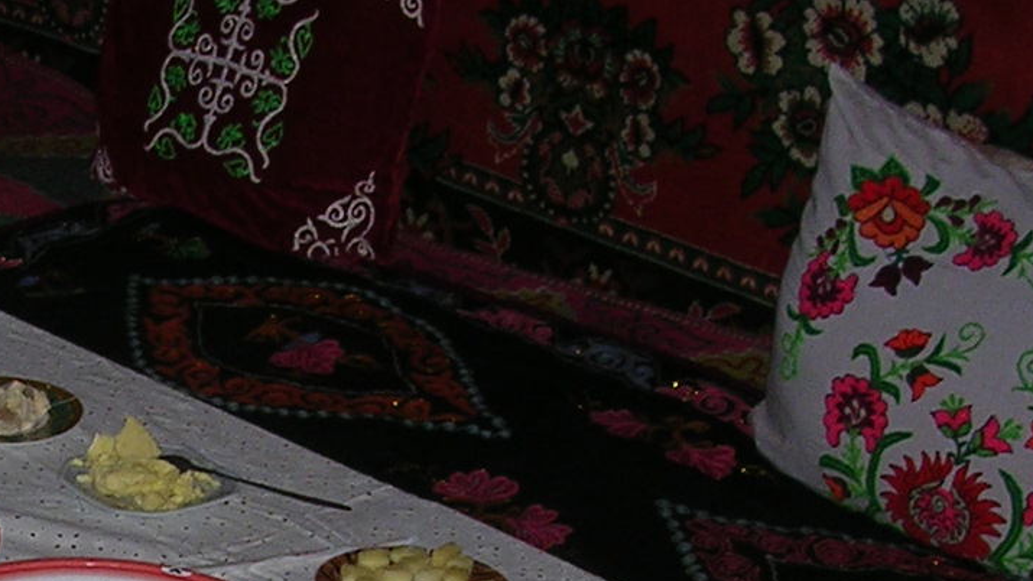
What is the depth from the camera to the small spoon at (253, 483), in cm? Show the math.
Opposite edges: (161, 455), (347, 511)
Actual size parallel to the image plane ≈ 16.8 cm
Size in the image = √((347 − 161)² + (511 − 455)²) = 194 px
Focal length ≈ 3240 px
Distance = focal length × actual size / size in the image = 3240 × 16.8 / 194 = 280.6 cm
